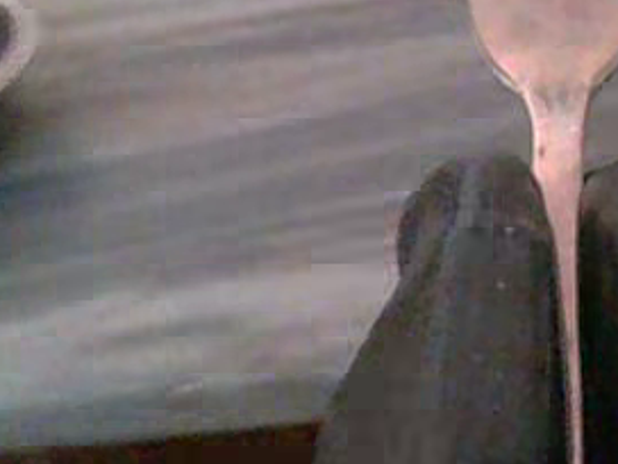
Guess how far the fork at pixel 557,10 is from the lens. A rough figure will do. approx. 11 centimeters
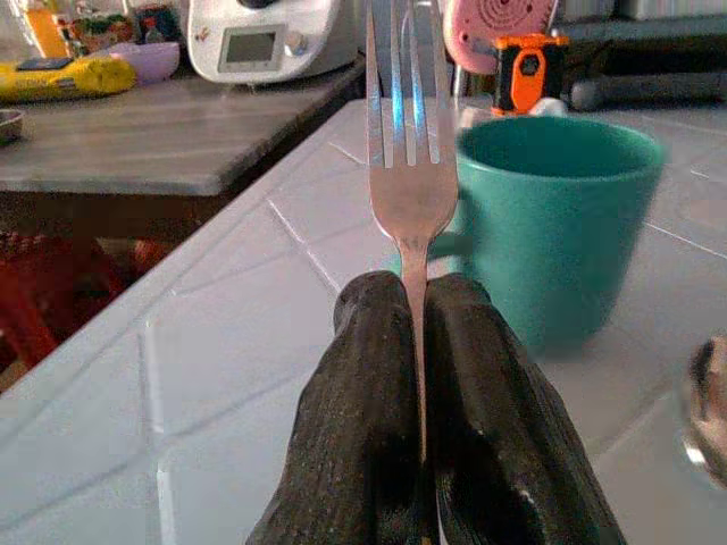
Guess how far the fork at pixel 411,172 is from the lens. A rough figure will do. approx. 12 centimeters
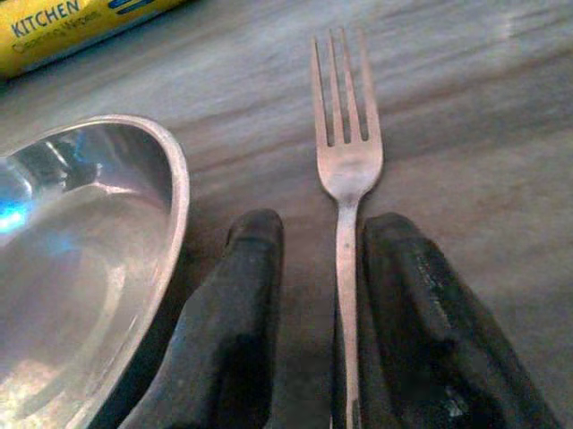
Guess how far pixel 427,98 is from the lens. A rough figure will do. approx. 13 centimeters
